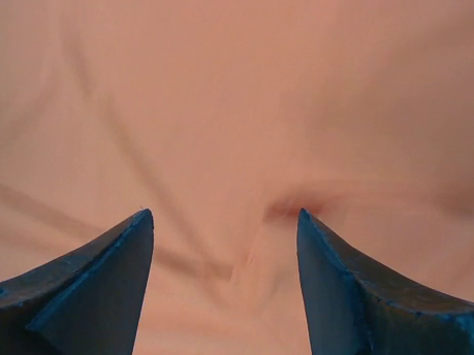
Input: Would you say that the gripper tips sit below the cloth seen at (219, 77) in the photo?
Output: yep
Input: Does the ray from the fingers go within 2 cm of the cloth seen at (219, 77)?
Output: nope
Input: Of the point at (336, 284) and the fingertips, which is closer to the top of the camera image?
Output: the fingertips
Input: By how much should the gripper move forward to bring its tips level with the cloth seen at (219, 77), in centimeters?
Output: 12.5
